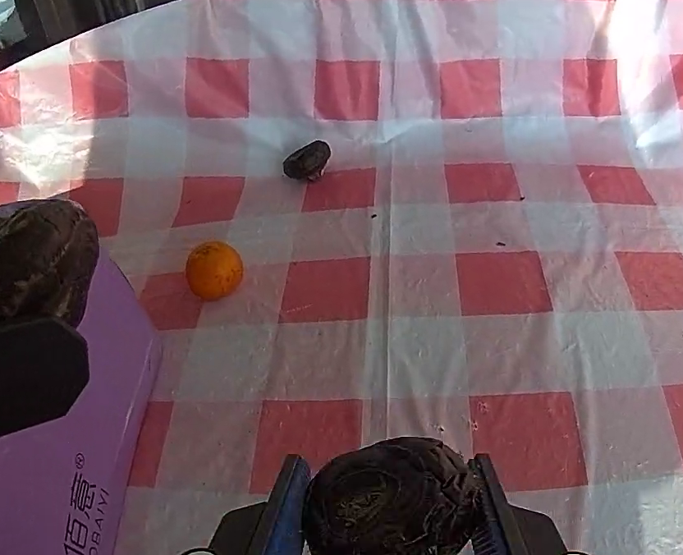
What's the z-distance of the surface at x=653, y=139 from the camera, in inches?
15.0

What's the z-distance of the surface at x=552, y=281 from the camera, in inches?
11.9

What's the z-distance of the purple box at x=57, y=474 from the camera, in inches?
7.1

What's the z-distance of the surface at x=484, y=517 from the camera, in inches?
3.5

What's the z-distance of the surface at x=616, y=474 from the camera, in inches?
8.2

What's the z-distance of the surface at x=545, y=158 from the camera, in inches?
15.7

